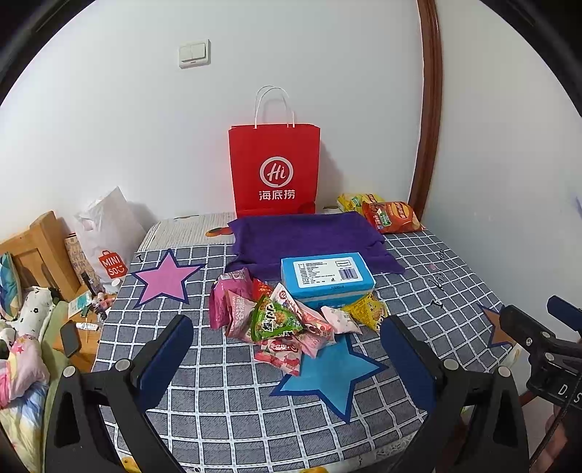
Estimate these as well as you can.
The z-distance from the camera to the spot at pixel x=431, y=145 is 64 centimetres.
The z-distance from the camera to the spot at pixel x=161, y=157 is 55 centimetres.
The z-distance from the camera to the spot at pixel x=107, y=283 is 57 centimetres.
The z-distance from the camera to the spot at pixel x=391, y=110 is 59 centimetres.
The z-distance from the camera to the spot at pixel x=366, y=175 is 72 centimetres.
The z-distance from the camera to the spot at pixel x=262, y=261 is 49 centimetres.
